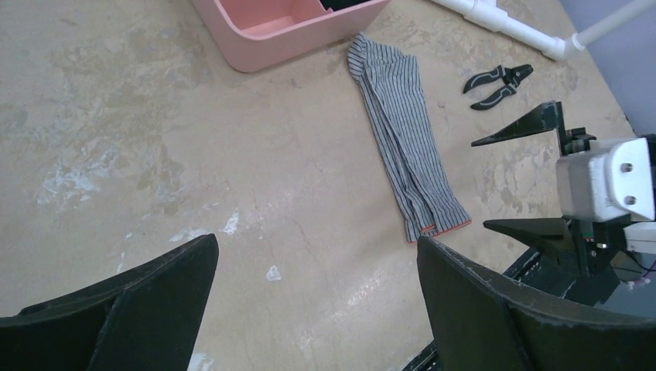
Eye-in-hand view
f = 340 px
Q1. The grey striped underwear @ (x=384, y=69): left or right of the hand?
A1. Right, judging by the image.

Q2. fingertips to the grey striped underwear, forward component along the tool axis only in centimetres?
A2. 34.3 cm along the approach axis.

